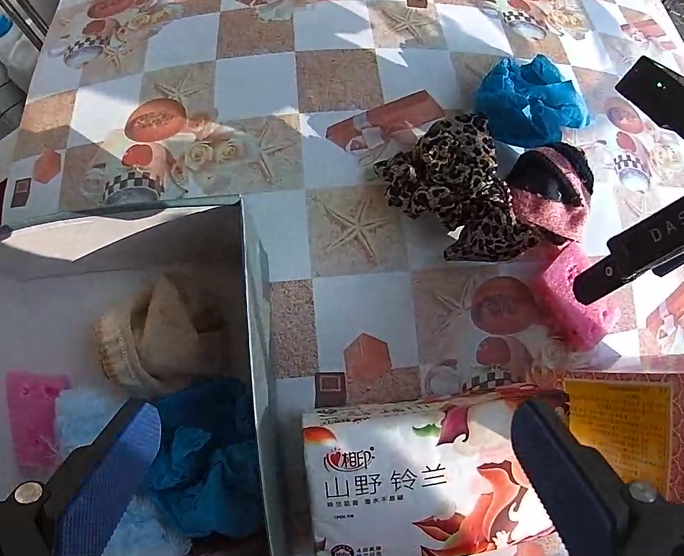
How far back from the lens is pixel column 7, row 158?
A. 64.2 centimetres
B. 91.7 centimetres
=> A
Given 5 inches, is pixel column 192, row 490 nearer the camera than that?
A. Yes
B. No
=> B
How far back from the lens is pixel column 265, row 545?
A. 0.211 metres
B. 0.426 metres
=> A
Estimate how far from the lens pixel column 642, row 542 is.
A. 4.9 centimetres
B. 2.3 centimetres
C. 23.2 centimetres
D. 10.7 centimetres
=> A
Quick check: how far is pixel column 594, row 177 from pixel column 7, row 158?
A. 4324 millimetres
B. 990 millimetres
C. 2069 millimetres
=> B
